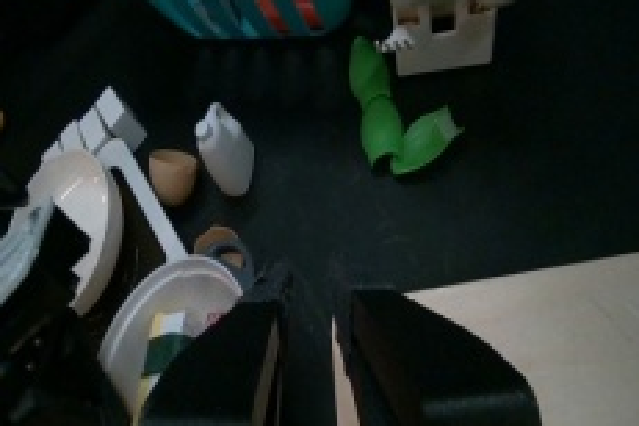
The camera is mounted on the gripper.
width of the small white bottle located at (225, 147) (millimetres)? 40 mm
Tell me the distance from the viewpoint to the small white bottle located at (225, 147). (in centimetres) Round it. 35 cm
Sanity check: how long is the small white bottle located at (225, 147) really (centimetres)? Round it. 6 cm
